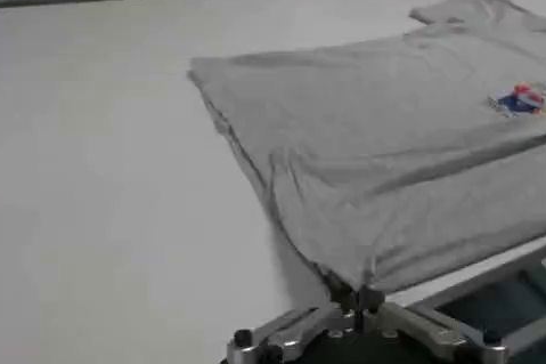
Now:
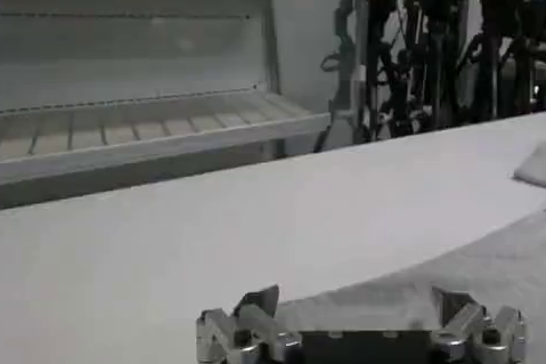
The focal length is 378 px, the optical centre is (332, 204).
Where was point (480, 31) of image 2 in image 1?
out of view
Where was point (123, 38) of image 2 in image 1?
out of view
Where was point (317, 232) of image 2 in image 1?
[246, 35]
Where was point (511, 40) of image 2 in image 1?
out of view
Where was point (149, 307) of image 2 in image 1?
[135, 61]
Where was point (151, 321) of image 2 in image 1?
[135, 66]
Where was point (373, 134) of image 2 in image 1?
out of view
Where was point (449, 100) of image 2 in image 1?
out of view
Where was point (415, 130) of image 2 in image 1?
out of view
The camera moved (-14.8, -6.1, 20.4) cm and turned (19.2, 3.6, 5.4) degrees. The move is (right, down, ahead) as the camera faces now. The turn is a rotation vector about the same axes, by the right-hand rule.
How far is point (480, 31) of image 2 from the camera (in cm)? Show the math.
Same point in image 1: out of view, so can't triangulate
Estimated depth ≈ 137.5 cm
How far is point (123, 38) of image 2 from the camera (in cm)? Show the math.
Same point in image 1: out of view, so can't triangulate
Estimated depth ≈ 94.1 cm
